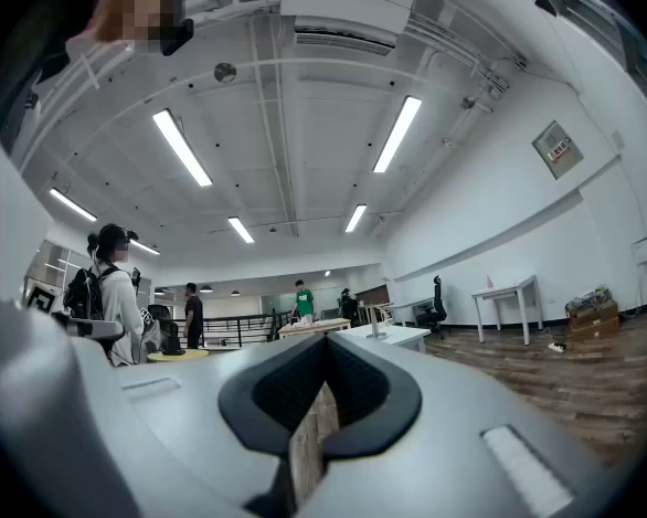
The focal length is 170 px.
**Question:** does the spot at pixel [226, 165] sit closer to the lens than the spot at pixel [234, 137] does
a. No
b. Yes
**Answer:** a

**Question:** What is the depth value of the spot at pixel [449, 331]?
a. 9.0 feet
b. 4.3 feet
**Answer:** a

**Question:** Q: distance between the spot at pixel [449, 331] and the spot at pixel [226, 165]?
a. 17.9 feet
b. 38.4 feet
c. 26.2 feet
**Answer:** a

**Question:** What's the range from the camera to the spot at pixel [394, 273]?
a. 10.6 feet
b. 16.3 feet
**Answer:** b

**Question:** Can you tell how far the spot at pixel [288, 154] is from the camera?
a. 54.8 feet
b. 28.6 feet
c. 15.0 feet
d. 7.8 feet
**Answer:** d

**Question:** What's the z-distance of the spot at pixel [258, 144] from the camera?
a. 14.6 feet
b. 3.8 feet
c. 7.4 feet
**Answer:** c

